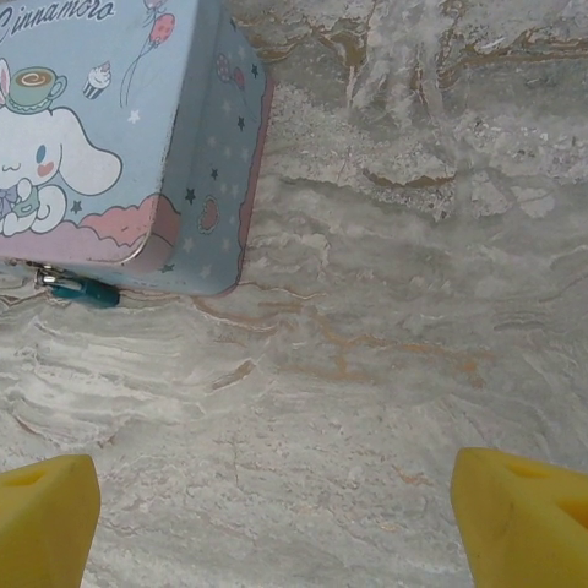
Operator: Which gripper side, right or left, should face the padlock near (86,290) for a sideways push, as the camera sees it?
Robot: left
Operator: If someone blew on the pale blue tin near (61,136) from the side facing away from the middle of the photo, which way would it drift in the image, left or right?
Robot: right
